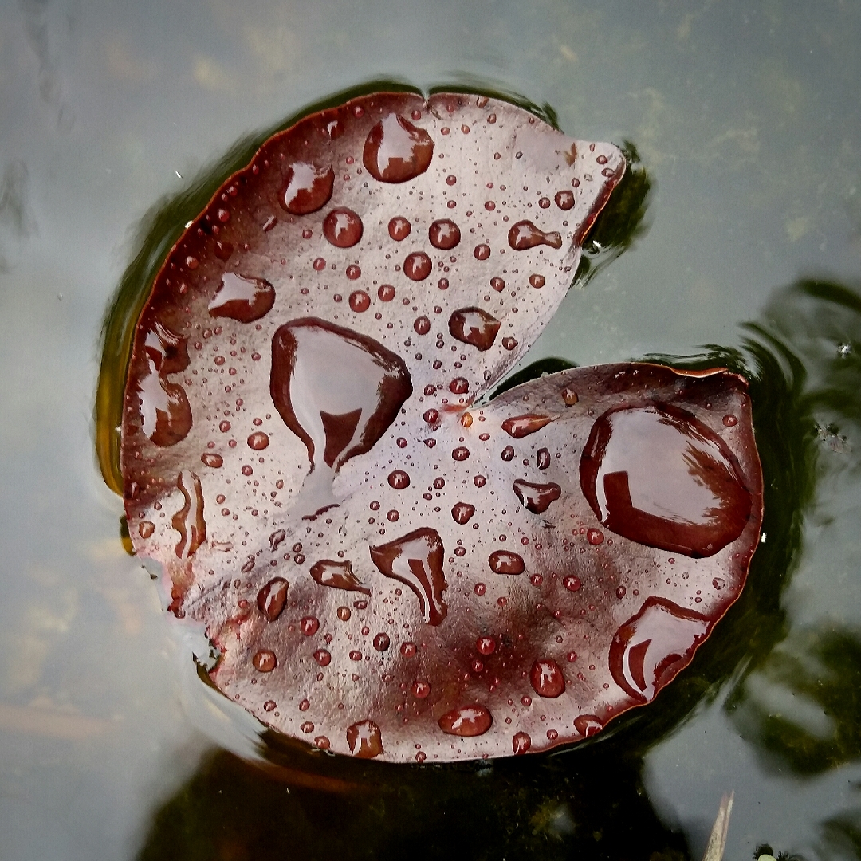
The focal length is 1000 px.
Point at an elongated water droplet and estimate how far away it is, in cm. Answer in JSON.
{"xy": [663, 480], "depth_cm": 11.9}
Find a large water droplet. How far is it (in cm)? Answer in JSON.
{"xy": [334, 397], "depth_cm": 11.7}
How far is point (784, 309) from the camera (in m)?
0.128
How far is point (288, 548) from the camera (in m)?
0.118
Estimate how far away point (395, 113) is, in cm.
11.8
